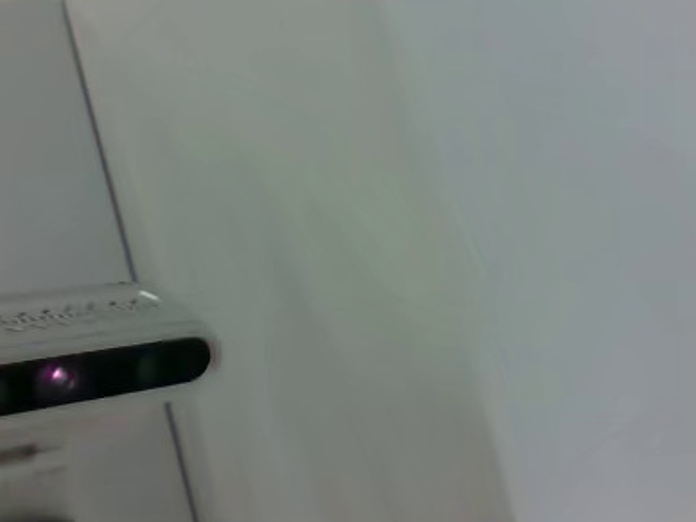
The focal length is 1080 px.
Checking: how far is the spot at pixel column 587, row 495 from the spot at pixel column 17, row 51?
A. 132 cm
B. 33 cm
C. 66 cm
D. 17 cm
A
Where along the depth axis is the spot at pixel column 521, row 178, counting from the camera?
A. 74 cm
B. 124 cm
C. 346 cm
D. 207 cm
A
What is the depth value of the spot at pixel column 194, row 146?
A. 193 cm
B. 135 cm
B
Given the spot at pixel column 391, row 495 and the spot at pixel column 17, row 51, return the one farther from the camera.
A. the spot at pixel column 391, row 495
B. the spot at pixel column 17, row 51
B
